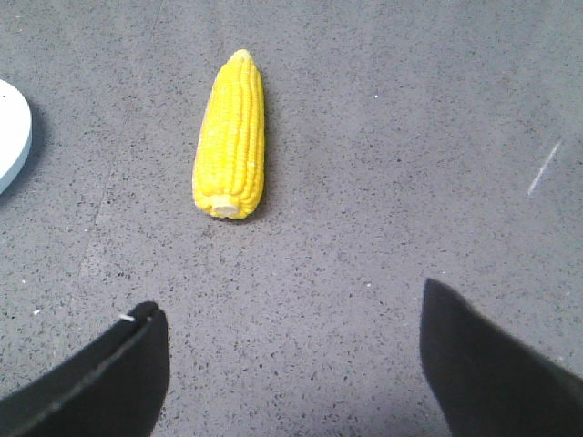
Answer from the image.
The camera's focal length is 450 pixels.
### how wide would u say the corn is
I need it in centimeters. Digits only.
5

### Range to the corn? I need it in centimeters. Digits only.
31

